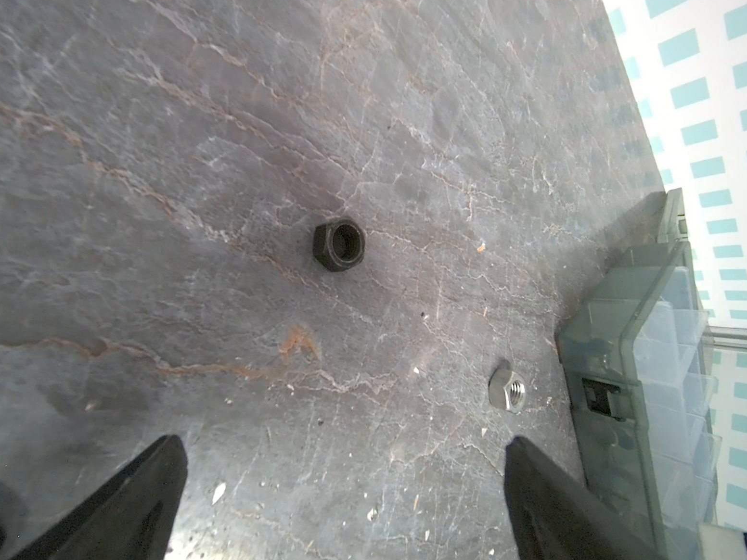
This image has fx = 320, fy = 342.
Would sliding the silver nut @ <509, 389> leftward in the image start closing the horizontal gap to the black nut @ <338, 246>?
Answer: yes
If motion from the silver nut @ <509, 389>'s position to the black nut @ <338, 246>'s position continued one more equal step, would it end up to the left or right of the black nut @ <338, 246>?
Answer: left
